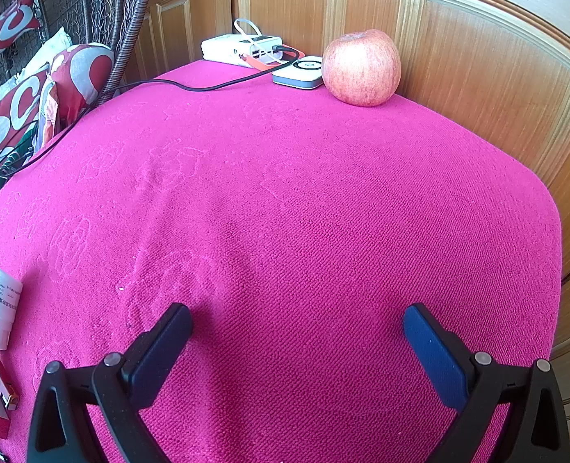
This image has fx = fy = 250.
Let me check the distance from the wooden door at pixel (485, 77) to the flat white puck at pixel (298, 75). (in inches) roughly 8.4 in
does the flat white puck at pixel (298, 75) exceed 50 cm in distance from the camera no
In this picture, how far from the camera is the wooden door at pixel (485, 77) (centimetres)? roughly 16.3 cm
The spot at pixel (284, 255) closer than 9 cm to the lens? no
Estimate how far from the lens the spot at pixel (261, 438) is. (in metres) roughly 0.081 m
